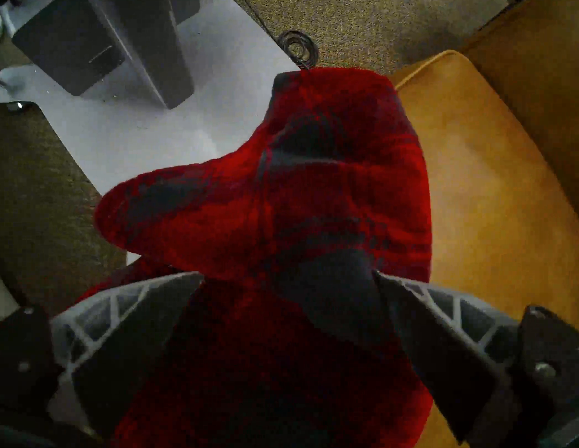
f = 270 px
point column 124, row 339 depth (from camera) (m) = 0.07
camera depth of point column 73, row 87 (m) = 0.50
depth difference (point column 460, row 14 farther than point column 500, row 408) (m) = 0.79
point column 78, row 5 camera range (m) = 0.33
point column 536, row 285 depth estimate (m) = 0.21
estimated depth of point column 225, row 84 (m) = 0.60
